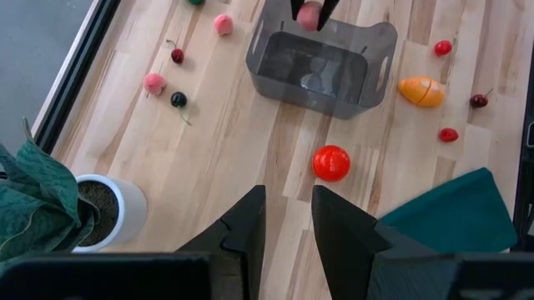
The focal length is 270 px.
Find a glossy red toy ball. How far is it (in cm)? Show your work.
Position in the image: (330, 162)
Edge pixels: (312, 163), (350, 163)
Size in pixels = 350 - 312 = 38 px
Physical size: about 5.4 cm
Distance from the camera = focal length * physical size / size in pixels = 270 * 5.4 / 38 = 38.4 cm
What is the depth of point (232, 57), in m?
0.458
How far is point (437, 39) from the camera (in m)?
0.480
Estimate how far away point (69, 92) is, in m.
0.424
